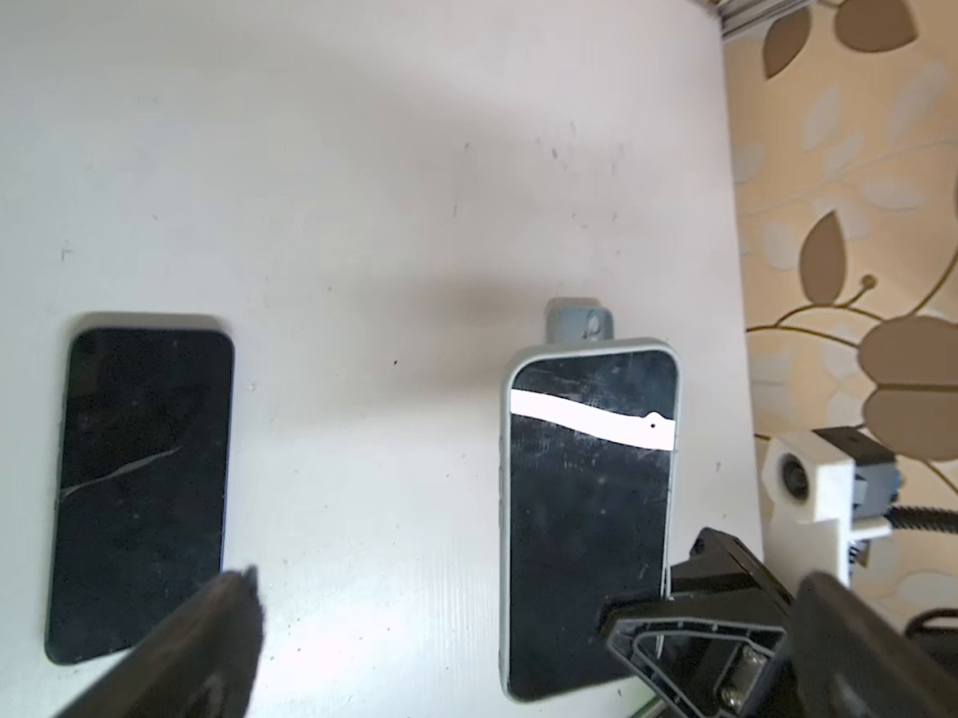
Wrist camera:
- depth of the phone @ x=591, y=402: 23 cm
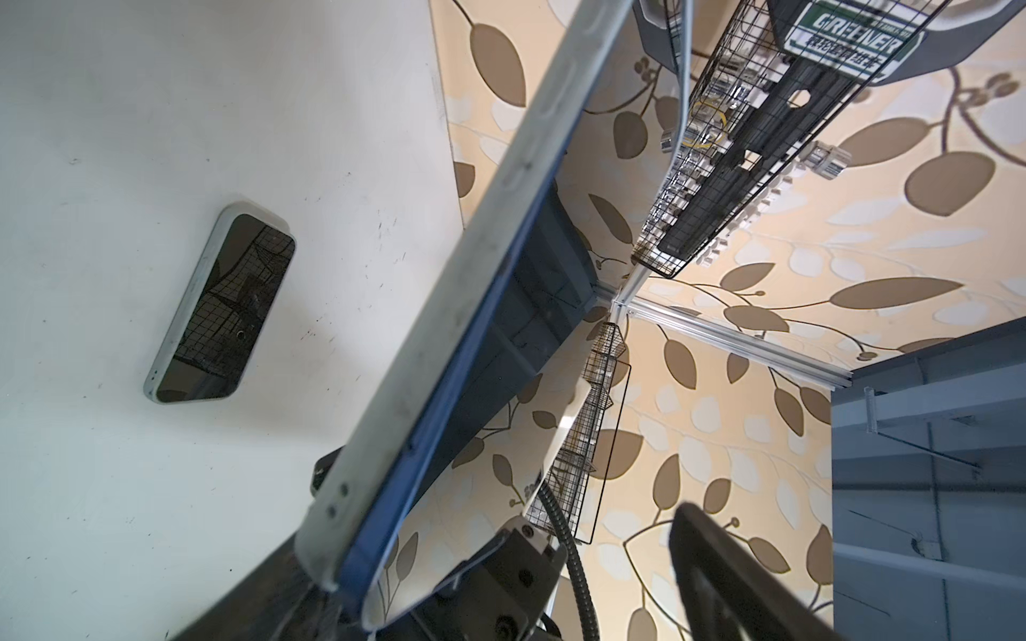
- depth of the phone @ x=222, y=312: 29 cm
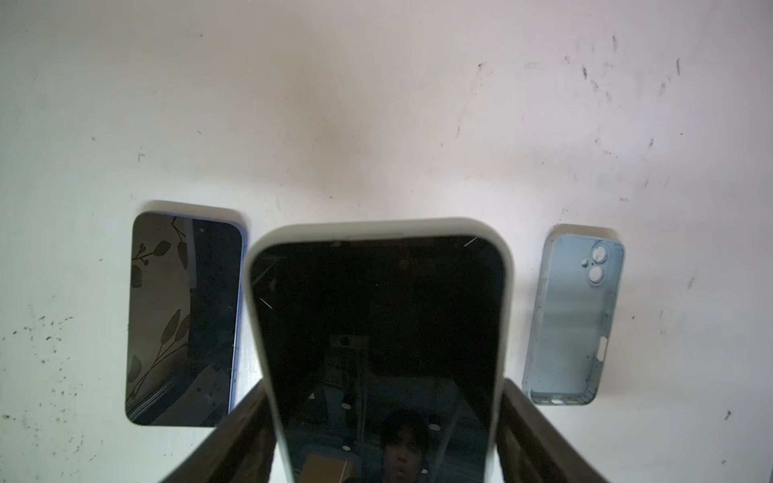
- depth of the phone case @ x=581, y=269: 25 cm
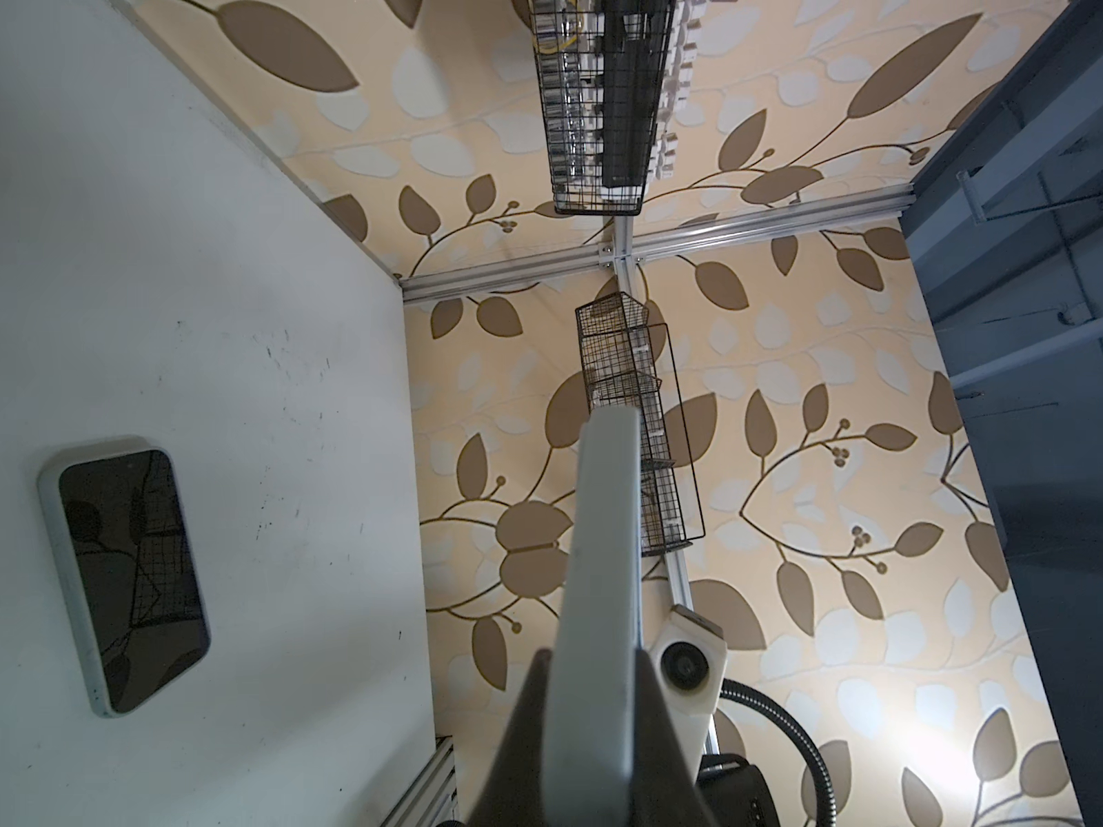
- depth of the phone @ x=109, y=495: 29 cm
